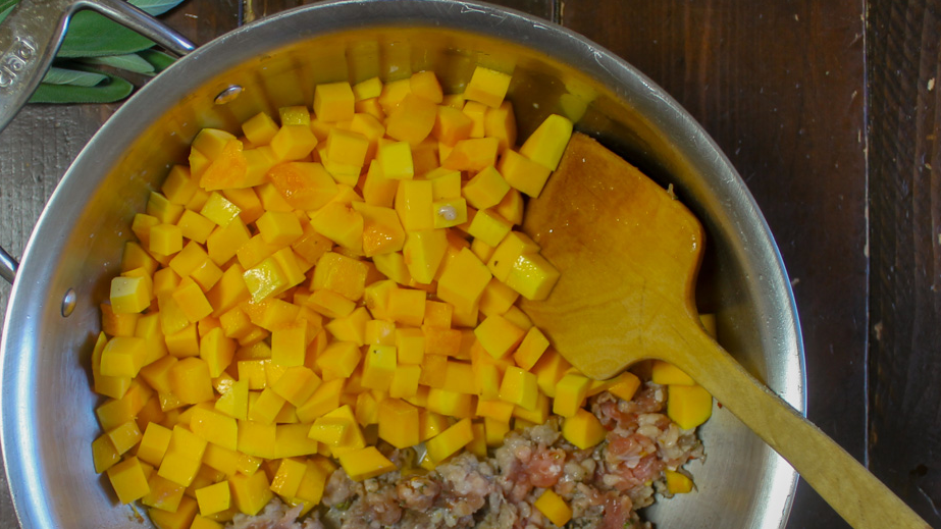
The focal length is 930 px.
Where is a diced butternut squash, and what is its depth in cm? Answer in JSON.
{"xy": [335, 311], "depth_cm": 38.9}
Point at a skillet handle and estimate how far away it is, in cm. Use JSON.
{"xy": [10, 92], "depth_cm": 35.1}
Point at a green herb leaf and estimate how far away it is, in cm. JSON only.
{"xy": [85, 93], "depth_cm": 41.3}
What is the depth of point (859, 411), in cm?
42.6
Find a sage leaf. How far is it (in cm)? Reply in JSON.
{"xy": [114, 33], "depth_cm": 40.7}
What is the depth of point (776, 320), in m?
0.35
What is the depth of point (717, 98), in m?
0.42
